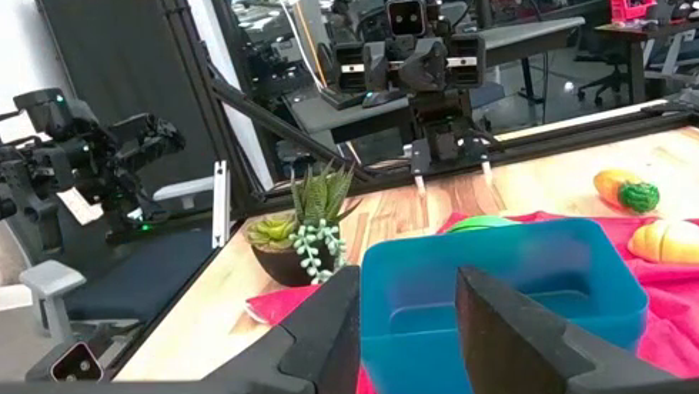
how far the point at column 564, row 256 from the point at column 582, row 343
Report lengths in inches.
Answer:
13.2 in
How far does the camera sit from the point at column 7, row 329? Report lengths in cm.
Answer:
256.7 cm
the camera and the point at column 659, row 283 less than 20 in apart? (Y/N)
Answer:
Y
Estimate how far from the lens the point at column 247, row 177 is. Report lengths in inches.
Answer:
31.4 in
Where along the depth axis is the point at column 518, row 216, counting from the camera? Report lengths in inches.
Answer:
21.0 in
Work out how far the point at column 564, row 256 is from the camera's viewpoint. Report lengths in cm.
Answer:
36.7 cm
